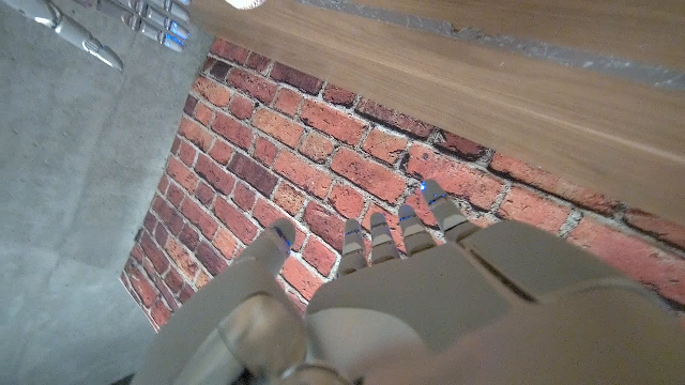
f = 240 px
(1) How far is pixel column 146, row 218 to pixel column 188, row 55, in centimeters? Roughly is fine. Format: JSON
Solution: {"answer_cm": 56}
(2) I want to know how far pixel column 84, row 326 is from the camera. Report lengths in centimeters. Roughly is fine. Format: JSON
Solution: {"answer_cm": 93}
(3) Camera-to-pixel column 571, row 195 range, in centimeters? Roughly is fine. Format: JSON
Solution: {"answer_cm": 39}
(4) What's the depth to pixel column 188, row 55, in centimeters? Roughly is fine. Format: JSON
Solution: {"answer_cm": 81}
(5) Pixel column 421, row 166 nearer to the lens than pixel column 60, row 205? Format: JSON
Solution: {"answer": true}
